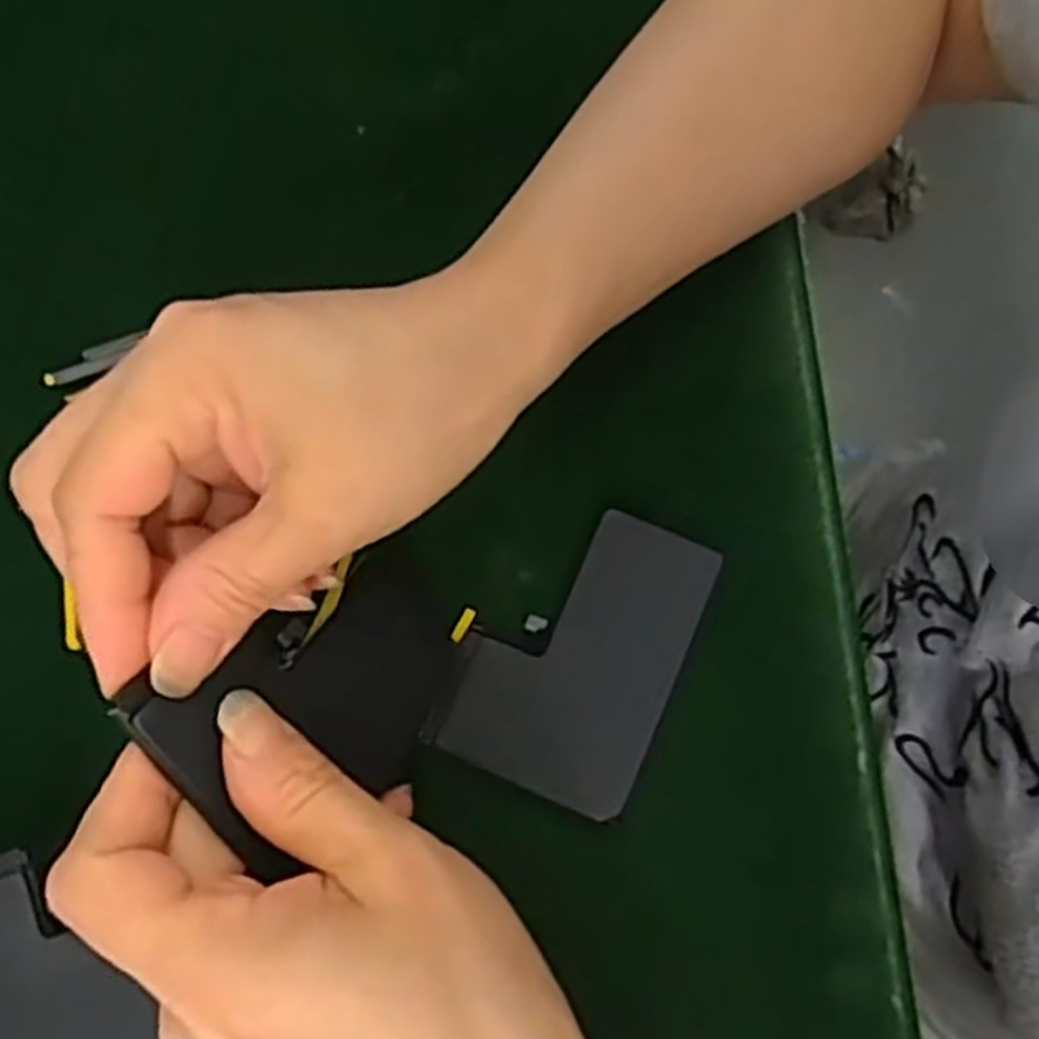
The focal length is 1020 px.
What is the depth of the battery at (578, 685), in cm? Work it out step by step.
Endpoints: (632, 516), (519, 787)
Real span ≈ 9.0 cm
Span in the image = √((632 − 519)² + (787 − 516)²) = 294 px
Depth = focal length × real span / span in the image = 1020 × 9.0 / 294 = 31.2 cm
